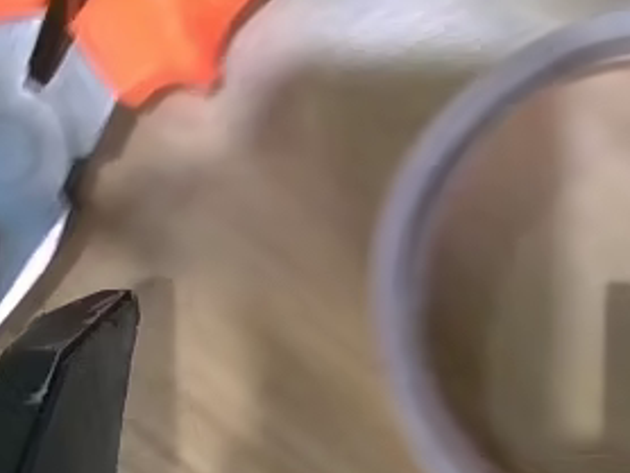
<question>Say the depth of the spot at pixel (465, 342).</question>
<answer>14.7 centimeters</answer>
<question>What's the 3D distance the spot at pixel (298, 465) to the spot at pixel (139, 363)?</question>
<answer>3.1 centimeters</answer>
<question>What is the depth value of the spot at pixel (298, 465)?</question>
<answer>14.9 centimeters</answer>
<question>Estimate the camera's range to the spot at pixel (3, 35).</question>
<answer>13.1 centimeters</answer>
<question>Tell me the distance from the viewpoint to the spot at pixel (588, 419).</question>
<answer>14.6 centimeters</answer>
<question>Give me the depth of the spot at pixel (554, 173).</question>
<answer>14.2 centimeters</answer>
<question>Hey, which is nearer the camera, the spot at pixel (139, 363) or the spot at pixel (78, 313)?</question>
<answer>the spot at pixel (78, 313)</answer>
